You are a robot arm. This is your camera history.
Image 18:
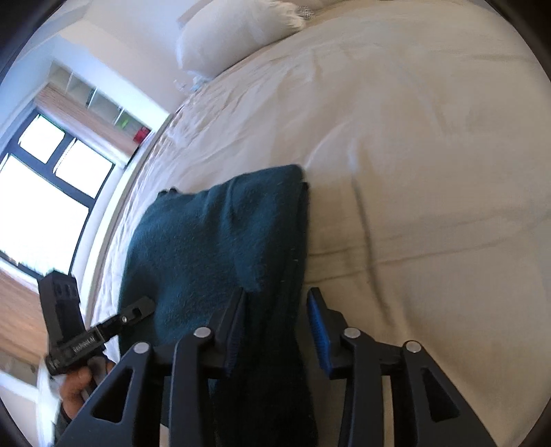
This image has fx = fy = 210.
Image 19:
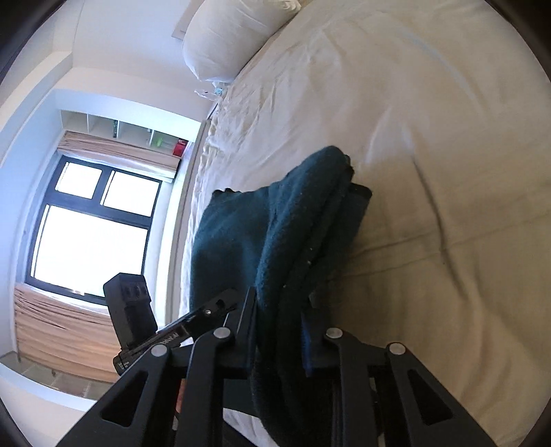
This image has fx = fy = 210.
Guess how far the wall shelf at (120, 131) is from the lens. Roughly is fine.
Approximately 165 cm

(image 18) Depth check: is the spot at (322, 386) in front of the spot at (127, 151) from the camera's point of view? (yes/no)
Yes

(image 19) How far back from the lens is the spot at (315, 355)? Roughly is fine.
Approximately 7 cm

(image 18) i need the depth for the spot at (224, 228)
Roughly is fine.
Approximately 18 cm

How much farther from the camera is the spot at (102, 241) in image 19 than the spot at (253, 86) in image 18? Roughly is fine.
127 cm

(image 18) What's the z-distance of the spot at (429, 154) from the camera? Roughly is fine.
Approximately 13 cm

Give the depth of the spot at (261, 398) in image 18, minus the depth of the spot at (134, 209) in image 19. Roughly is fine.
-190 cm

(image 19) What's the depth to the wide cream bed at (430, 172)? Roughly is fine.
Approximately 13 cm

